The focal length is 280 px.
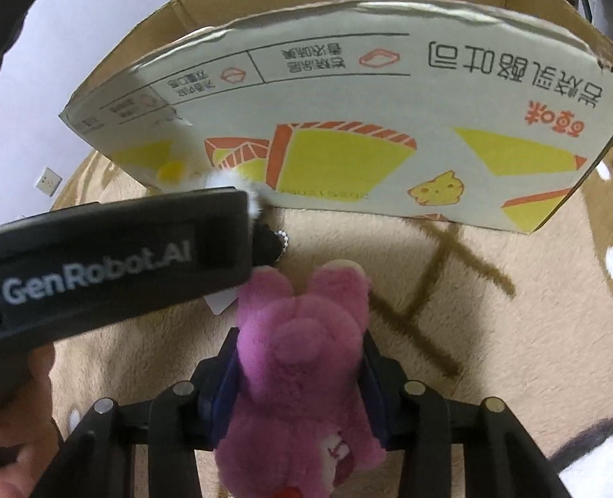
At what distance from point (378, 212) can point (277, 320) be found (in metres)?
0.08

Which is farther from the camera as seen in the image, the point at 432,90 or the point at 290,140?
the point at 290,140

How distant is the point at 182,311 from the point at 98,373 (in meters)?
0.09

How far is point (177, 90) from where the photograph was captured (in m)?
0.08

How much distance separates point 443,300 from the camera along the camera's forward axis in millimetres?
120

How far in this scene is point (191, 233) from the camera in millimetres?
67

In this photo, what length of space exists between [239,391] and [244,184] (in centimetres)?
9.4

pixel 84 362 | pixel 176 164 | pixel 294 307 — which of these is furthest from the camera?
pixel 84 362

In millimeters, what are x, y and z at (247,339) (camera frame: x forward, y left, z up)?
(93, 21, -32)

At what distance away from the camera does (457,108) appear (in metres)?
0.07

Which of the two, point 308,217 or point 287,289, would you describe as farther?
point 308,217

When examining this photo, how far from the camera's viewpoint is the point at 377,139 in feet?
0.30

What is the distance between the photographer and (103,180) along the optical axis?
0.828ft

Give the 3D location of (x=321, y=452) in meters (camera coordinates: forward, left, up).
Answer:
(0.074, -0.005, -0.067)

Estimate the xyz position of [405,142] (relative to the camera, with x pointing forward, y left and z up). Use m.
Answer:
(0.089, -0.035, 0.038)

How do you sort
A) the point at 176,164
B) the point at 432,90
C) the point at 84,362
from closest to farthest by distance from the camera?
the point at 432,90 < the point at 176,164 < the point at 84,362

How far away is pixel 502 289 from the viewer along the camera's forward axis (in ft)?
0.37

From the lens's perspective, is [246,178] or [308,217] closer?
[246,178]

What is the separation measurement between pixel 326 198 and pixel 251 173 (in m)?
0.04

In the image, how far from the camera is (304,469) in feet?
0.23

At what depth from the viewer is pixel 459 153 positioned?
85 millimetres

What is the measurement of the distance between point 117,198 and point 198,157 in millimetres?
155

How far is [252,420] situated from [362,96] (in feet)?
0.36
